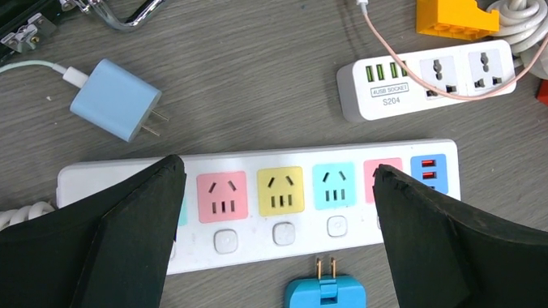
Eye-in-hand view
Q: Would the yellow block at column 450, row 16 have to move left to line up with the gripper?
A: Yes
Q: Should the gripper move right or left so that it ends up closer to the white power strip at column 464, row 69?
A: right
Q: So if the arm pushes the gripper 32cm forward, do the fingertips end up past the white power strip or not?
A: Yes
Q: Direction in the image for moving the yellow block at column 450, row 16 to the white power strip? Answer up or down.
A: down
